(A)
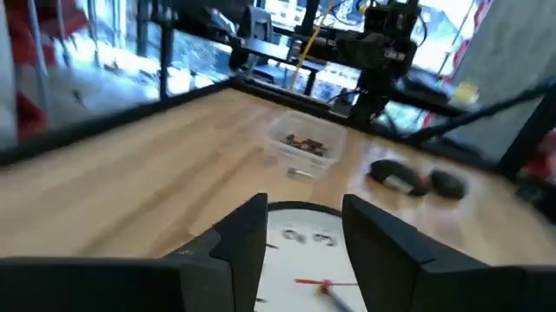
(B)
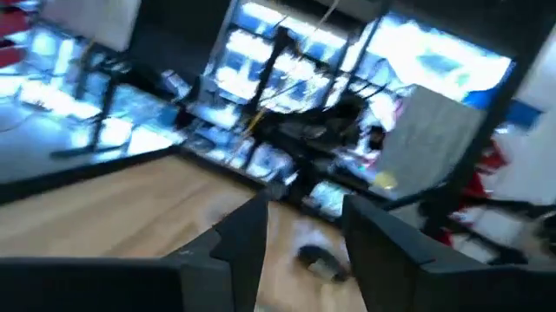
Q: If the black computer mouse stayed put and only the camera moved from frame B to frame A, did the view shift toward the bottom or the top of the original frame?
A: The bottom
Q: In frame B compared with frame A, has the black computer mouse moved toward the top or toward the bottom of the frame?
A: Toward the bottom
